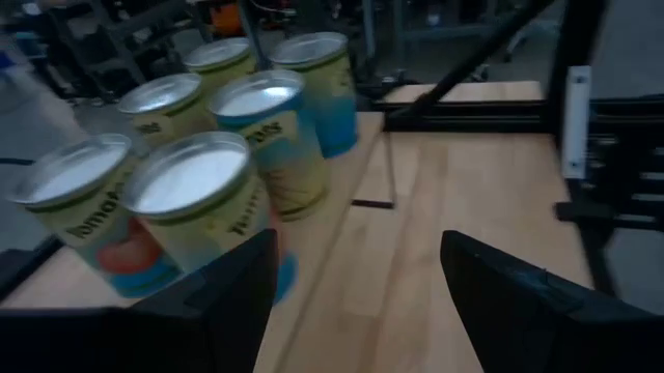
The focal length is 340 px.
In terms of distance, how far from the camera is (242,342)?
0.247ft

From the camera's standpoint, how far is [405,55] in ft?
8.986

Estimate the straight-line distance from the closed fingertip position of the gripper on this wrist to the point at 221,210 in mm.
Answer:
87

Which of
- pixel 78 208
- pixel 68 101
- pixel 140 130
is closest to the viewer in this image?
pixel 78 208

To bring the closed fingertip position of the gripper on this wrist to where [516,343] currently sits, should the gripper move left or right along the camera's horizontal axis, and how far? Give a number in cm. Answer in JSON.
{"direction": "right", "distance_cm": 2.9}

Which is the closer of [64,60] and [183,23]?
[64,60]

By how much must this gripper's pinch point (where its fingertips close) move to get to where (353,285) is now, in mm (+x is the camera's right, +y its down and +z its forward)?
(12, 92, 278)

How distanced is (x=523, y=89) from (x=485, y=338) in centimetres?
68.6

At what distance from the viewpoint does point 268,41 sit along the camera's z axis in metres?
3.630

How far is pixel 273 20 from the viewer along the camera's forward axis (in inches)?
133.45

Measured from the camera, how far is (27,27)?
120.48 inches

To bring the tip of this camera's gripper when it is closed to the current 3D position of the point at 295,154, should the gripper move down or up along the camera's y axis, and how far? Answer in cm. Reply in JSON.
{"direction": "up", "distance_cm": 4.4}

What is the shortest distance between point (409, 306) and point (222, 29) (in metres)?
4.413

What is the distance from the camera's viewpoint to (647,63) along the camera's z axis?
2174mm

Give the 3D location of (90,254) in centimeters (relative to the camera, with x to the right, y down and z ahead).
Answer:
(-15.8, 4.2, 21.6)

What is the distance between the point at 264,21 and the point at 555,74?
11.551ft

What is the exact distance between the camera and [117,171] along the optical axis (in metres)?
0.197

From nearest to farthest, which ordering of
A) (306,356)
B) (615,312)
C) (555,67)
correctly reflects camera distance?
(615,312) < (306,356) < (555,67)

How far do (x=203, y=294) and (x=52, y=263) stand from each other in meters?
0.605

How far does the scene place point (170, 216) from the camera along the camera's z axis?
15.9cm

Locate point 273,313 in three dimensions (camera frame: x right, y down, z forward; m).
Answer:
(-0.039, 0.079, 0.212)

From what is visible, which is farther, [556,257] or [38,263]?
[38,263]

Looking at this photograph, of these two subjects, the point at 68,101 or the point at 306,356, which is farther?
the point at 68,101

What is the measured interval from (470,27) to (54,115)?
4.236m

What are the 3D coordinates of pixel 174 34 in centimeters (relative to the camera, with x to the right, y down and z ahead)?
(-180.2, -175.0, 376.3)

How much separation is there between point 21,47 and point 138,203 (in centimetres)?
446.6

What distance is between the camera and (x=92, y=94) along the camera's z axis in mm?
3516
